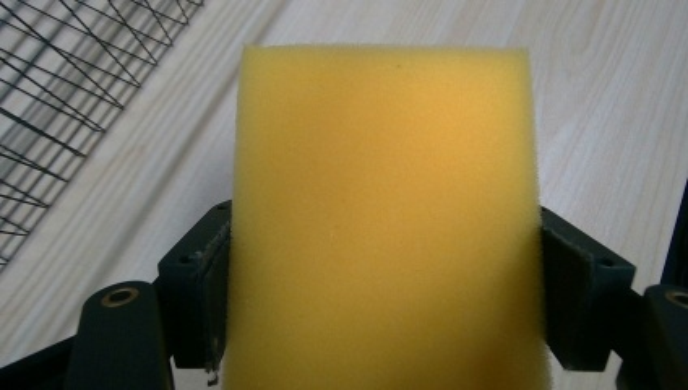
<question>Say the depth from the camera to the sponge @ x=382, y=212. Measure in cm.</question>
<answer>Its depth is about 7.2 cm.</answer>
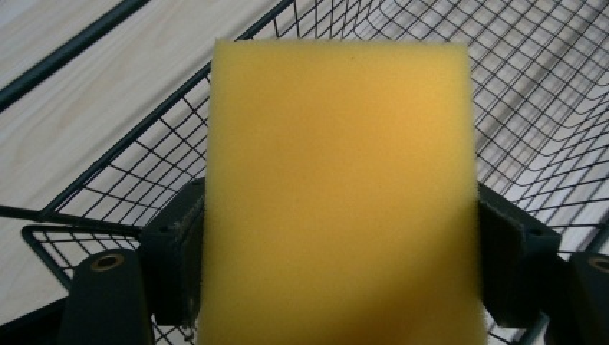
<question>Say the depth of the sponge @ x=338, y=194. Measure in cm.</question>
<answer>Its depth is about 7.3 cm.</answer>
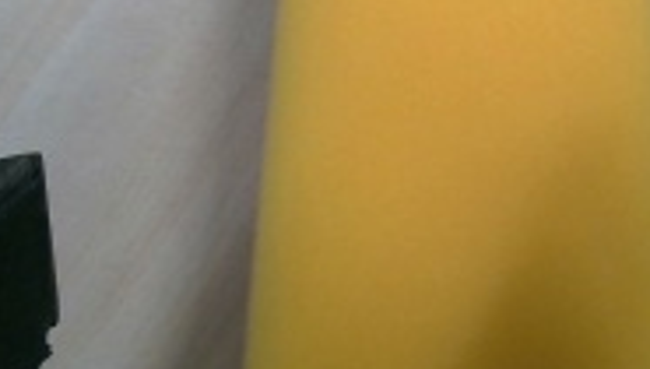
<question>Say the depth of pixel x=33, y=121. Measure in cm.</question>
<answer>Its depth is about 14.9 cm.</answer>
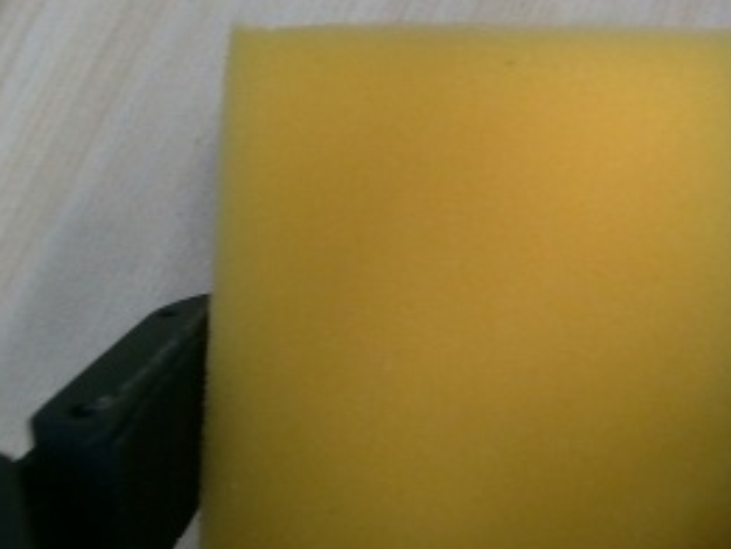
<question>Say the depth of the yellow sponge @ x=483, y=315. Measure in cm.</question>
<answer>Its depth is about 7.4 cm.</answer>
